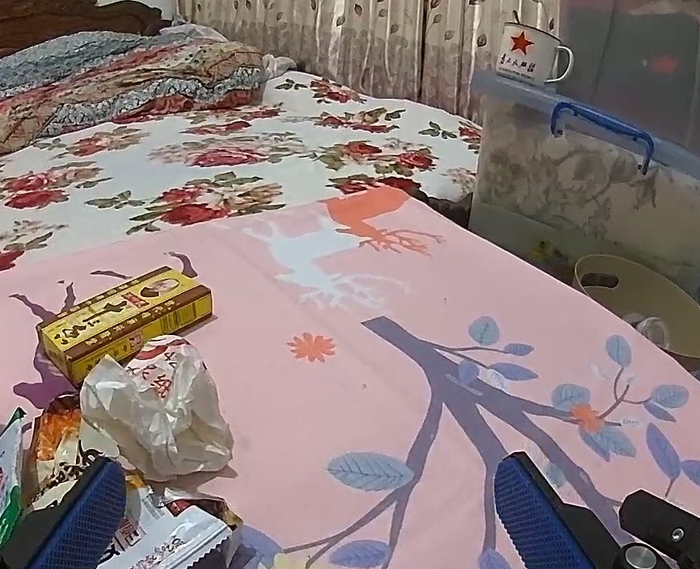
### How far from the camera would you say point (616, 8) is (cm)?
51.9 centimeters

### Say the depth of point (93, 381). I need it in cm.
18.2 centimeters

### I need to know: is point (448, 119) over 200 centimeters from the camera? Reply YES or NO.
NO

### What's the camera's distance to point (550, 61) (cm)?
60.5 centimeters

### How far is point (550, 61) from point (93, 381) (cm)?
70.9 centimeters

